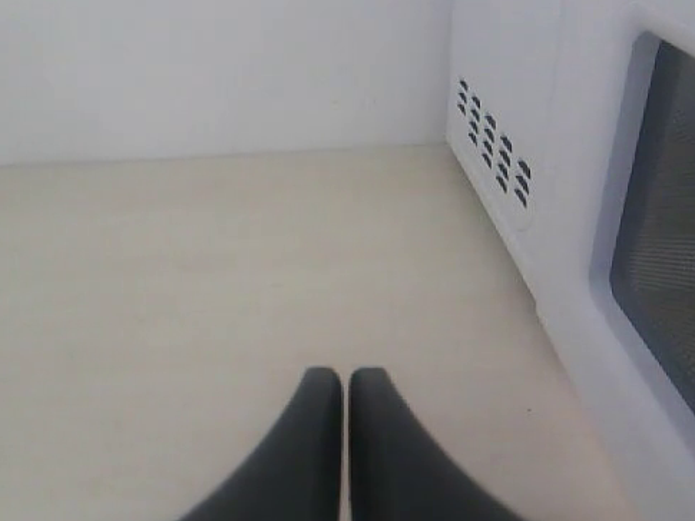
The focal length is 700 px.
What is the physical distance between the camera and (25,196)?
23.60 inches

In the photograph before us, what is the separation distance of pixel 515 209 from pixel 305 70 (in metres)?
0.247

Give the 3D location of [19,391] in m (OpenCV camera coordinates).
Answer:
(-0.183, 0.073, 0.397)

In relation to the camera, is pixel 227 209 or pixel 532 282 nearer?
pixel 532 282

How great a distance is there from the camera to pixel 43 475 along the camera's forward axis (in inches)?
13.62

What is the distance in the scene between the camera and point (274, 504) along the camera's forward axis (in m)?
0.073

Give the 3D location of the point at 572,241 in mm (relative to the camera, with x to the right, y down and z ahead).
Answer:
(117, -10, 367)

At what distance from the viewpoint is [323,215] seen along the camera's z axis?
56.0cm

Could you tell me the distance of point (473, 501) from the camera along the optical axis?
7.4 centimetres

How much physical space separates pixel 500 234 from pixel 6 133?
0.434 metres

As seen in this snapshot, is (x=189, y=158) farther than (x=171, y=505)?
Yes

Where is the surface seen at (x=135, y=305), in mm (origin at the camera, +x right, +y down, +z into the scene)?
(-139, 30, 464)

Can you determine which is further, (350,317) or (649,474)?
(350,317)

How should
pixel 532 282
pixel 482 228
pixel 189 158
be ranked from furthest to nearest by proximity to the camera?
pixel 189 158 > pixel 482 228 > pixel 532 282

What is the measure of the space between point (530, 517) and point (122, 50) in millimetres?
478

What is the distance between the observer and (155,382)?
1.311 feet

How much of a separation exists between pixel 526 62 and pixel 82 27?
363 millimetres

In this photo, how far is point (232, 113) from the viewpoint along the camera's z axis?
24.71 inches

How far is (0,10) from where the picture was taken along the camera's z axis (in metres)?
0.562

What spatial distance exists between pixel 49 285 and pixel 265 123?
0.243 meters

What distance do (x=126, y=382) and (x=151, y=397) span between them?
0.067 ft

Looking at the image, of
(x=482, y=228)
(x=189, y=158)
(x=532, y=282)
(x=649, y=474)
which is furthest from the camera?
(x=189, y=158)

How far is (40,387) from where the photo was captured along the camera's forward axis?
15.73 inches
